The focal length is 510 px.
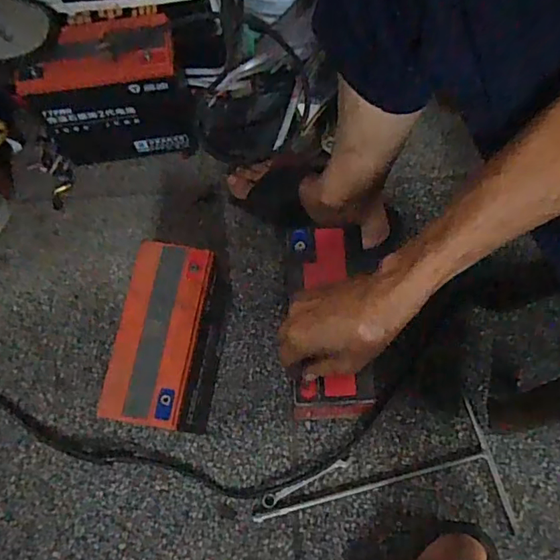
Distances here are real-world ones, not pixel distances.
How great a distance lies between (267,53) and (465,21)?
0.925 feet

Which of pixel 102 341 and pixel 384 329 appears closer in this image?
pixel 384 329

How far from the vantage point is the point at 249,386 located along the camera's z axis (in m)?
0.645

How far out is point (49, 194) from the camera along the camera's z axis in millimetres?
743

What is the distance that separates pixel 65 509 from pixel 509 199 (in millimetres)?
587

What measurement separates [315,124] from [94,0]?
1.035 ft

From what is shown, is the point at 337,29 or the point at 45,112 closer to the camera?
the point at 45,112

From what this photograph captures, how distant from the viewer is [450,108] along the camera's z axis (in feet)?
2.598

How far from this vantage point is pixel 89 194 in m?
0.742

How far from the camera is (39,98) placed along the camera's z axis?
636mm

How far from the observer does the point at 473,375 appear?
0.652m

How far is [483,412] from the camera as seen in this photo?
63.2cm

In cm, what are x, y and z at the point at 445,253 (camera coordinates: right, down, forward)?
(11.7, -1.8, 36.1)

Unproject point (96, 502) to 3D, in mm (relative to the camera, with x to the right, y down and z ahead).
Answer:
(-221, 268, 604)

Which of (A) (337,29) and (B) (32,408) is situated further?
(A) (337,29)

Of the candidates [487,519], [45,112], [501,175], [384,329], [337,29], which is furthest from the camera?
[337,29]

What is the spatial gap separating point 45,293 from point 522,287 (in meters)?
0.635

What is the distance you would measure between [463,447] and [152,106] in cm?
61.8

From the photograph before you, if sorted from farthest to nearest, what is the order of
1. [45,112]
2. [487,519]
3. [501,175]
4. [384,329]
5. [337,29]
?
[337,29] → [45,112] → [487,519] → [384,329] → [501,175]

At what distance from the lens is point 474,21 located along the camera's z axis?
74.1cm

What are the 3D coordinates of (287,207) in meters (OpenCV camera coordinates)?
(0.010, -0.097, 0.704)

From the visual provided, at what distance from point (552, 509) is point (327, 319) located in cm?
42.6

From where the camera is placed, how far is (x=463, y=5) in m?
0.727
